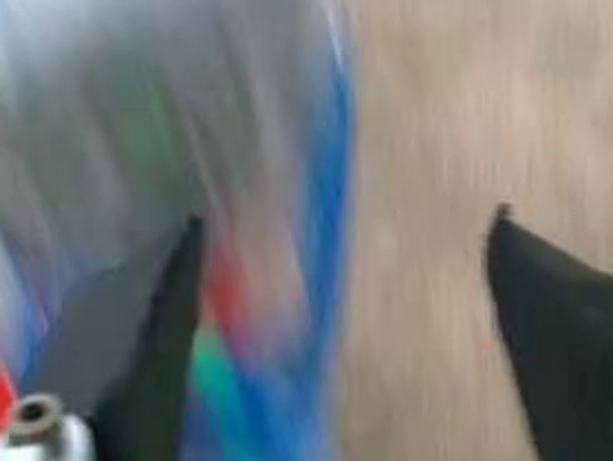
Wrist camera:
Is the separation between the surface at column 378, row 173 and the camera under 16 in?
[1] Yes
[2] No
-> [2]
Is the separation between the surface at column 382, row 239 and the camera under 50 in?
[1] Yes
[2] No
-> [1]
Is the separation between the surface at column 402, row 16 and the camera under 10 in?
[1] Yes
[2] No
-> [2]
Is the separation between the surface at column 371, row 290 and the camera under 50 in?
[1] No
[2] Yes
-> [2]
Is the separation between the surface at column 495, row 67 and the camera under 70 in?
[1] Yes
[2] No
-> [1]
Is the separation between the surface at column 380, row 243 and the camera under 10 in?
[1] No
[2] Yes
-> [1]
